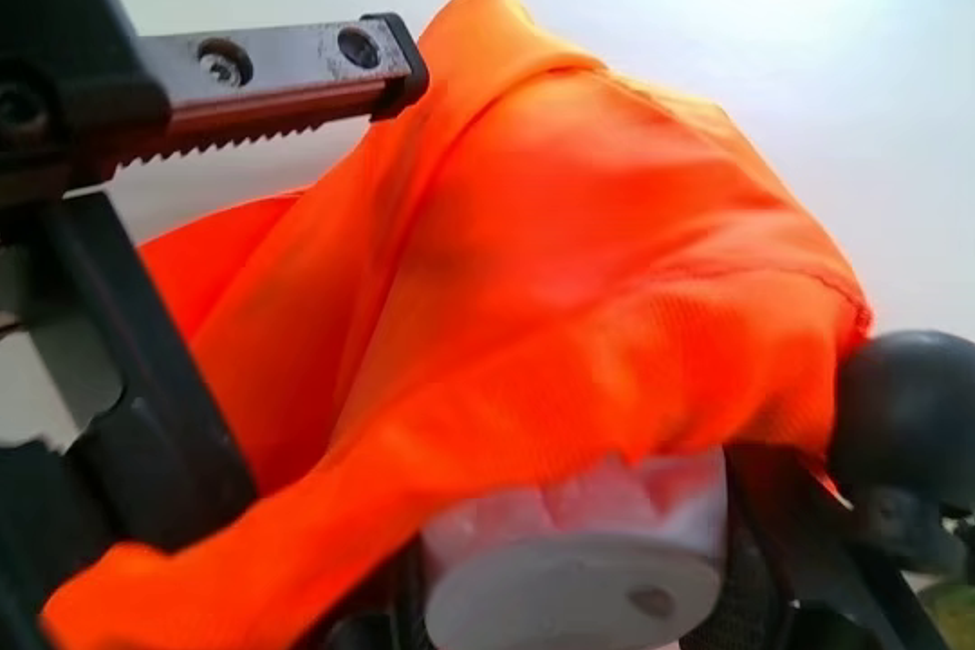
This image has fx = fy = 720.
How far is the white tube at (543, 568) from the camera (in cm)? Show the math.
Actual size ≈ 2.8 cm
Edges: (428, 581), (724, 550)
Size in pixels = √((724 - 428)² + (581 - 550)²) = 298 px
Depth = focal length × actual size / size in pixels = 720 × 2.8 / 298 = 6.8 cm
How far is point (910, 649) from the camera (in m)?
0.057
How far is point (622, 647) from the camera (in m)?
0.074
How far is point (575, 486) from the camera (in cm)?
6.1
